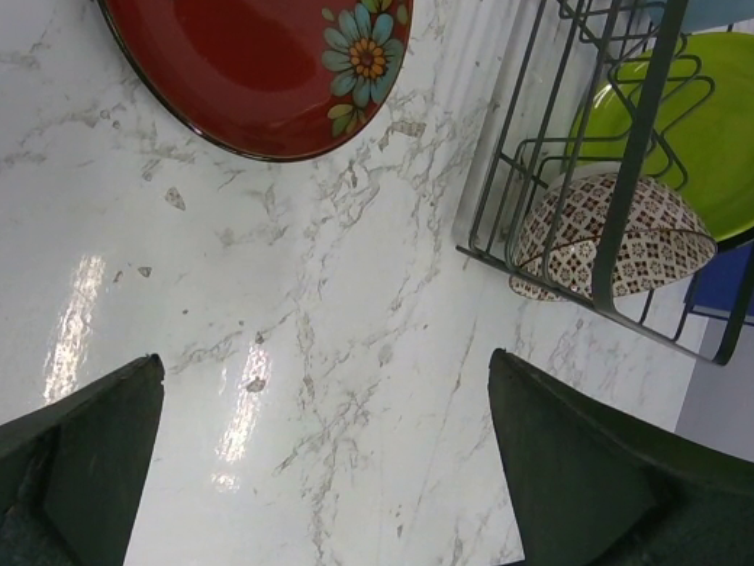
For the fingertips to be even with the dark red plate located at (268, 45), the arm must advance 17 cm.
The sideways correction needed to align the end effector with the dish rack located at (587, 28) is 19 cm to the right.
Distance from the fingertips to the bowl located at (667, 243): 25 cm.
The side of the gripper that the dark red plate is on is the left.
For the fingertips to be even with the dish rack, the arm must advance 33 cm.
